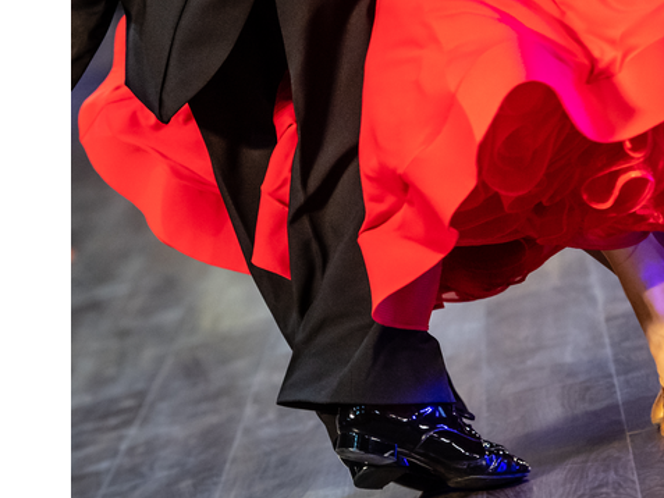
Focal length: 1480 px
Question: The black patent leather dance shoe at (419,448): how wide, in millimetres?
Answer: It's about 107 mm across.

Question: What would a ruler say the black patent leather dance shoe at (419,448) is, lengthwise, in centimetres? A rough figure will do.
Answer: About 26 cm, I think.

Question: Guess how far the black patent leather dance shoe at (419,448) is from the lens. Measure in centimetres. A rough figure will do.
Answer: Maybe 190 cm.

